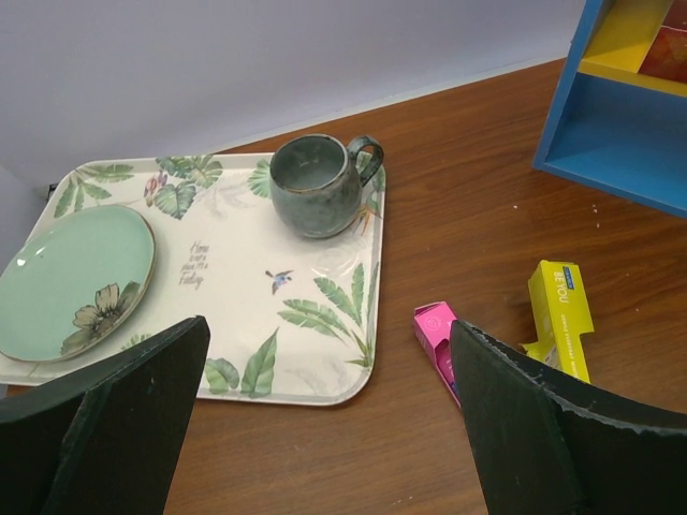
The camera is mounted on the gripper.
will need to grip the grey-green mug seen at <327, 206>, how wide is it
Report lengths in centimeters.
My estimate is 9.4 centimeters.
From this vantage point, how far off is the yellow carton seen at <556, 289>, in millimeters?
It's roughly 335 millimeters from the lens.
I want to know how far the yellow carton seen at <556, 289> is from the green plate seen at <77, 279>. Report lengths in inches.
About 19.8 inches, straight-line.
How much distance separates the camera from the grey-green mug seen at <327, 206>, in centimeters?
41.3 centimeters.
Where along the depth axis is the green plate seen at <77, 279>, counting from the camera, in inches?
The camera is 18.9 inches from the green plate seen at <77, 279>.
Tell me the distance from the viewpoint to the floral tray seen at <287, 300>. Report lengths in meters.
That's 0.438 meters.
